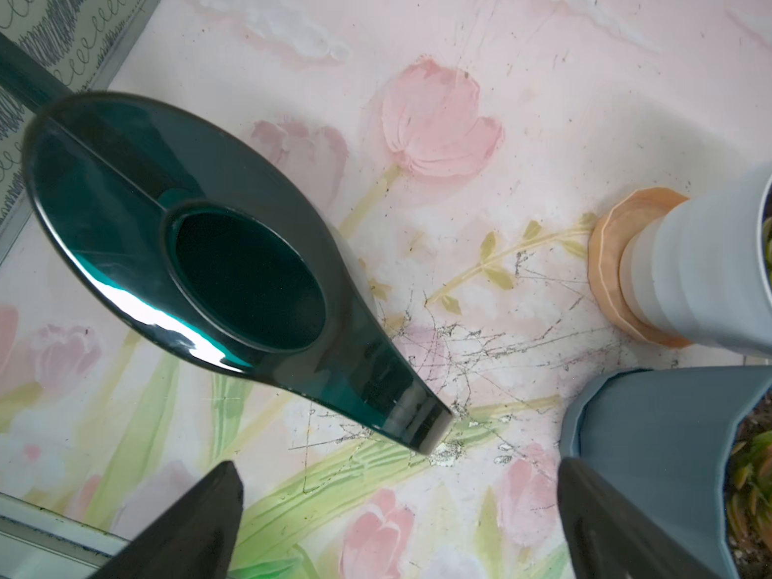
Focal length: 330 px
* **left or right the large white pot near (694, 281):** right
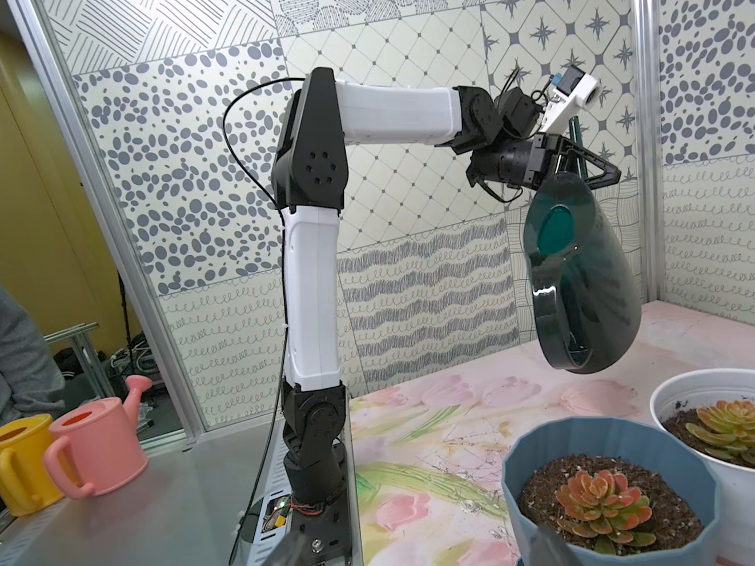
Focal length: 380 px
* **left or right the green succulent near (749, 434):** right
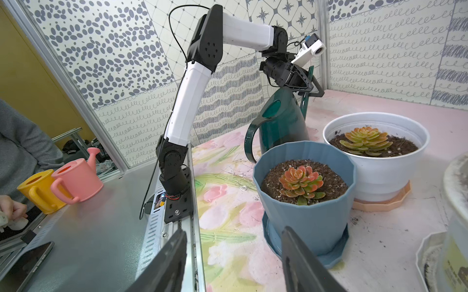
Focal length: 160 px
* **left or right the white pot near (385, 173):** right
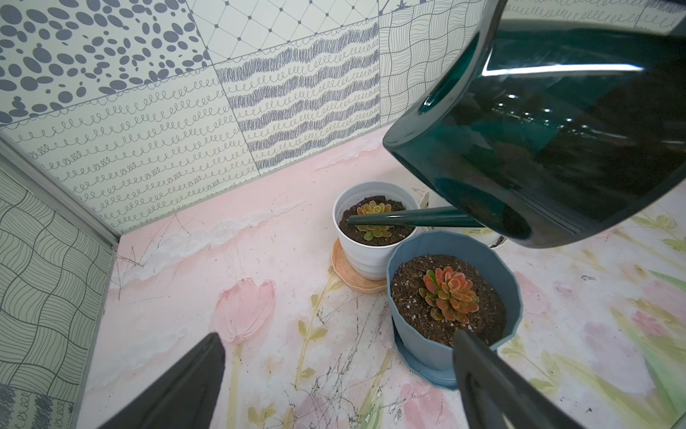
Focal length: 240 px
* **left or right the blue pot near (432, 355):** right
